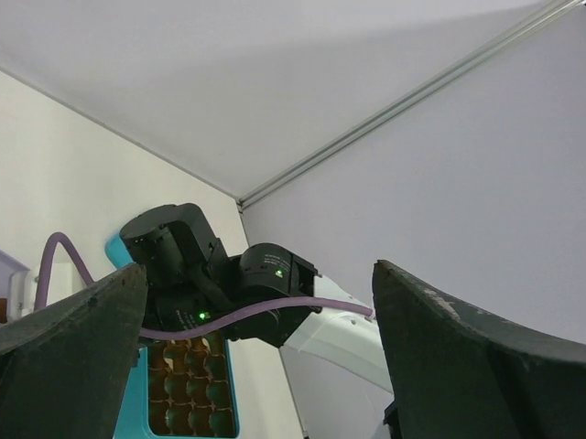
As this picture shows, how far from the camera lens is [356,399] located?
89.0cm

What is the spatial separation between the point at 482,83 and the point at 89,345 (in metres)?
1.06

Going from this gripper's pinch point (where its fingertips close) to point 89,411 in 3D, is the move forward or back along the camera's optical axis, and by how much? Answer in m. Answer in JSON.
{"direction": "back", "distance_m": 0.054}

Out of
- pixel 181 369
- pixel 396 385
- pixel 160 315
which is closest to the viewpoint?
pixel 396 385

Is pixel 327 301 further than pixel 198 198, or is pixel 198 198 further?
pixel 198 198

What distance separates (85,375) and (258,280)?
23.4 centimetres

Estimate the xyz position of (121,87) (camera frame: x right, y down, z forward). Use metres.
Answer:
(-0.329, -0.253, 0.732)

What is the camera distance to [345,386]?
90.7cm

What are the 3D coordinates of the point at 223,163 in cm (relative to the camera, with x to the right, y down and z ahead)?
(-18.1, -14.6, 101.7)

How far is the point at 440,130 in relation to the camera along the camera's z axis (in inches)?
38.47

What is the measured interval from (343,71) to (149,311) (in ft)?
2.37

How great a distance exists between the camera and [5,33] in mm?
581

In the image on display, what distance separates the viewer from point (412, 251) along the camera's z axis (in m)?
0.93

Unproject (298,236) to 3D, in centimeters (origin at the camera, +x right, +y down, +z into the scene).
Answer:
(1.4, 4.6, 108.1)

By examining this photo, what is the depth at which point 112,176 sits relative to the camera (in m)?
0.71

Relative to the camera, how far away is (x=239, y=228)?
105.1 cm

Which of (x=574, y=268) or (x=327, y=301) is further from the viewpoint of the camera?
(x=574, y=268)

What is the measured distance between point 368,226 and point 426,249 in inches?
5.83

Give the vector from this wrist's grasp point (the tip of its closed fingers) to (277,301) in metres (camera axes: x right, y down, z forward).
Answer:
(0.001, 0.046, 0.167)

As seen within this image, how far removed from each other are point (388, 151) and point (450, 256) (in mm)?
307

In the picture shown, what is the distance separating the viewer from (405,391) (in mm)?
117

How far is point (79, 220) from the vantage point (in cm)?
59.0

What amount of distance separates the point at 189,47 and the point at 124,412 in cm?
60.6

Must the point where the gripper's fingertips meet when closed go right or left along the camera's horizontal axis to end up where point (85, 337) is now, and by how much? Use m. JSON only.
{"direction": "left", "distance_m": 0.038}

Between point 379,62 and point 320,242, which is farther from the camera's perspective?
point 320,242

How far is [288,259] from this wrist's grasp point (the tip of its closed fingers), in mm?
219

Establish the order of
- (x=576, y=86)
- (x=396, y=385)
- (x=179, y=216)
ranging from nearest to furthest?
1. (x=396, y=385)
2. (x=179, y=216)
3. (x=576, y=86)
